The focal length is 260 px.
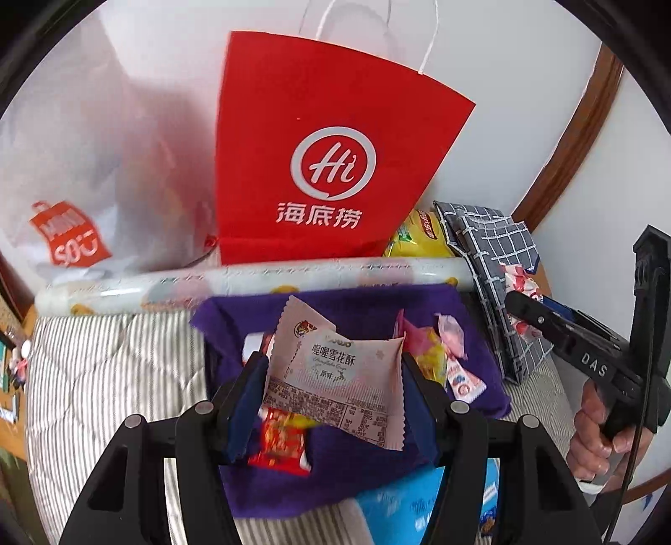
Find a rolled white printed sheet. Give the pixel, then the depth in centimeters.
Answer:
(252, 277), 25.4 centimeters

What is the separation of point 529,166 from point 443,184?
0.26m

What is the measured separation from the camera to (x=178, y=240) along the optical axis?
9.78 inches

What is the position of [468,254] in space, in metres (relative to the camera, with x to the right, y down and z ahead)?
(0.228, -0.060, 0.383)

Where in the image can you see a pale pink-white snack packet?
[336,377]

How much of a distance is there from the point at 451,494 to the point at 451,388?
0.876 feet

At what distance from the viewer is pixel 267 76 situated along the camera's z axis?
0.14 m

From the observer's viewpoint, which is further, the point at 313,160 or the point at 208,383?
the point at 313,160

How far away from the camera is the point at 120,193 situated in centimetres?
14.8

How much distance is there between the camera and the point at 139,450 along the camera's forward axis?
46 mm

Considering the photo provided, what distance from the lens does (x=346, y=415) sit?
0.338ft

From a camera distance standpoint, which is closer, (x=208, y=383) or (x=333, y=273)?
(x=208, y=383)

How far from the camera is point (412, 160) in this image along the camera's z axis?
0.23 m

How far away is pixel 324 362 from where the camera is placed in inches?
4.34

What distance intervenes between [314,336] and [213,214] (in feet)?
0.92

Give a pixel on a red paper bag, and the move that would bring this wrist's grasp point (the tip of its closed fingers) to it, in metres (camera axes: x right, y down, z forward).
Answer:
(319, 155), offset (-0.011, -0.160, 0.086)

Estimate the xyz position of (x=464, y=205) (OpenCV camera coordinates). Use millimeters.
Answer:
(267, -172, 450)

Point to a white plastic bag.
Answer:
(84, 176)

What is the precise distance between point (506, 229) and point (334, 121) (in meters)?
0.45

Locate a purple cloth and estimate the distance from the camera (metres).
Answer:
(369,306), 0.317 metres

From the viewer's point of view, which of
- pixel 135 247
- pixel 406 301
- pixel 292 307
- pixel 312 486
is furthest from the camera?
pixel 406 301

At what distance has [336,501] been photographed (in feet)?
0.52
